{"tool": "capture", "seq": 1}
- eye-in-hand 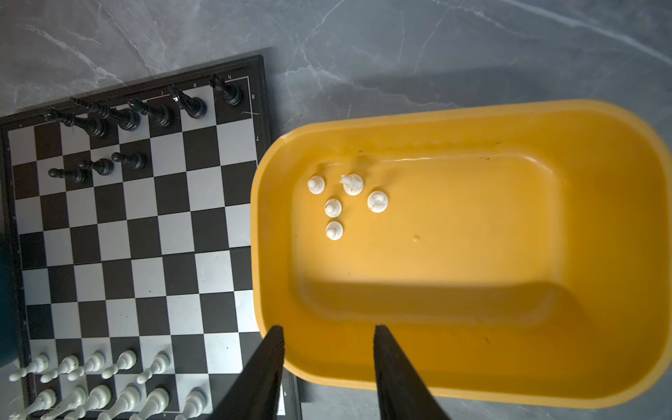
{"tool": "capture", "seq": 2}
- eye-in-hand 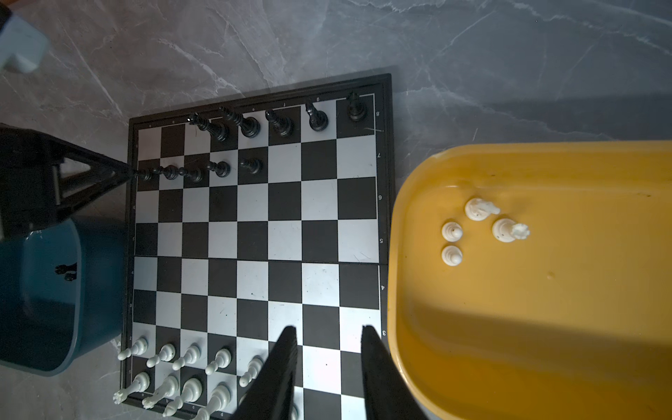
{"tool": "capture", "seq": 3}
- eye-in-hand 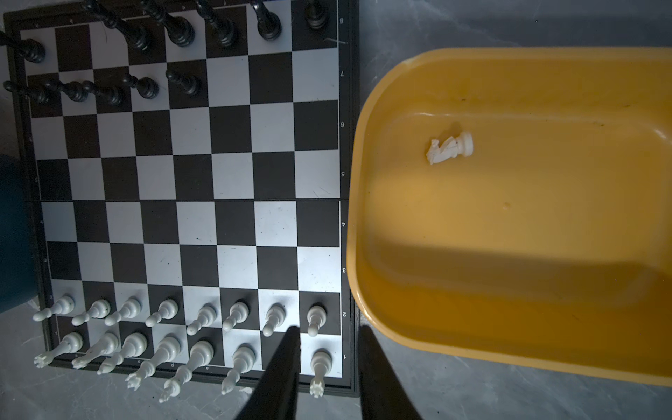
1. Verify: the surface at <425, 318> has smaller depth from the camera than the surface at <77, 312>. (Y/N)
Y.
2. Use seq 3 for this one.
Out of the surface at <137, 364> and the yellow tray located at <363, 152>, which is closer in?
The yellow tray located at <363, 152>.
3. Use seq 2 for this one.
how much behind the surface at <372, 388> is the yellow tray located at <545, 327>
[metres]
0.117 meters.
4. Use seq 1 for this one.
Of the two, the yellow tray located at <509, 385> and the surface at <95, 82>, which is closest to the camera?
The yellow tray located at <509, 385>.
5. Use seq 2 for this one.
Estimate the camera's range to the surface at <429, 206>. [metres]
0.211 meters.
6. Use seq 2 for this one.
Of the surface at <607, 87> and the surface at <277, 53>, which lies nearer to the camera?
The surface at <607, 87>.
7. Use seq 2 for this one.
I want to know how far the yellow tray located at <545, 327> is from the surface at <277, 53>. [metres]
0.348 meters.
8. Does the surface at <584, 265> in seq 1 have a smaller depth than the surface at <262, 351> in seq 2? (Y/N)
Y.
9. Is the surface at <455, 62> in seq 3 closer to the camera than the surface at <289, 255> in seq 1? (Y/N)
Y.
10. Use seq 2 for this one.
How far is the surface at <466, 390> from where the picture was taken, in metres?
0.163 meters.
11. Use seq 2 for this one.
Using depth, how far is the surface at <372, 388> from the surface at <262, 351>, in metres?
0.198 meters.
